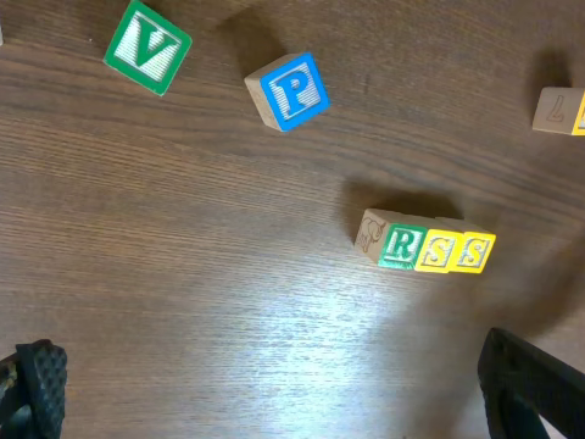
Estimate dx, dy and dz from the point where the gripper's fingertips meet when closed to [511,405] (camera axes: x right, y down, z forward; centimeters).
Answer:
(5.2, 0.3, -1.3)

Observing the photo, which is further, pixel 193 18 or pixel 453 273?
pixel 453 273

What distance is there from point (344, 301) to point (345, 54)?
17.2cm

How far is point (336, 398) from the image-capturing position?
1.094 feet

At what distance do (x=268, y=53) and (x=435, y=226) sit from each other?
0.512 ft

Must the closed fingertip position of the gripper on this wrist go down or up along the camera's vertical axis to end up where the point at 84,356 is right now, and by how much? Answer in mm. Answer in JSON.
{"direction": "down", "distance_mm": 53}

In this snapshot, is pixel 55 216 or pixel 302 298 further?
pixel 302 298

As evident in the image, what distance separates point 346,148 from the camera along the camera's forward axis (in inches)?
10.17

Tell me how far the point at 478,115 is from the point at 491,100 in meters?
0.014

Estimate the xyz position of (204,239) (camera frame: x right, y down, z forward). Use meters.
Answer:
(-0.055, 0.013, 0.244)

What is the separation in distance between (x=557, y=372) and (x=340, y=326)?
24.1 cm

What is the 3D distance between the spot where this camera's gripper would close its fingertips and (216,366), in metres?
0.203

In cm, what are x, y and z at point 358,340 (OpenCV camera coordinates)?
(5.2, 9.7, 32.0)

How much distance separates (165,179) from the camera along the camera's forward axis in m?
0.223

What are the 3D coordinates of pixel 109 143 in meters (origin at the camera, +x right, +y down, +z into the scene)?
(-0.099, -0.041, 0.206)

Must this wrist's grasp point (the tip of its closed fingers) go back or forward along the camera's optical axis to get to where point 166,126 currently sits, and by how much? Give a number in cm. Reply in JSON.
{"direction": "forward", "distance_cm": 11.9}

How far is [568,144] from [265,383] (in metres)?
0.302

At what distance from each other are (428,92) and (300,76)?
4.23 inches

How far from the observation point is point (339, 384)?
12.96 inches

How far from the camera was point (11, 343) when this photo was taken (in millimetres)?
221

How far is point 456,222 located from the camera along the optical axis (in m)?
0.299

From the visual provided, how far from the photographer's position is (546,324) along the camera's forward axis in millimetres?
400

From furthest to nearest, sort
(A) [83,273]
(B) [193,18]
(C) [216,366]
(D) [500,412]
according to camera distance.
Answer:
(C) [216,366] > (A) [83,273] > (B) [193,18] > (D) [500,412]

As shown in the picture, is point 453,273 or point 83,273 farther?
point 453,273

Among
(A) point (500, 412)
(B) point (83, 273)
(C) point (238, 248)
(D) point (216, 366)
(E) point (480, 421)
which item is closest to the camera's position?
(A) point (500, 412)

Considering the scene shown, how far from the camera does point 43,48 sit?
18.1 centimetres

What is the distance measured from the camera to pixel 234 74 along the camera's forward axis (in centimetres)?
21.8
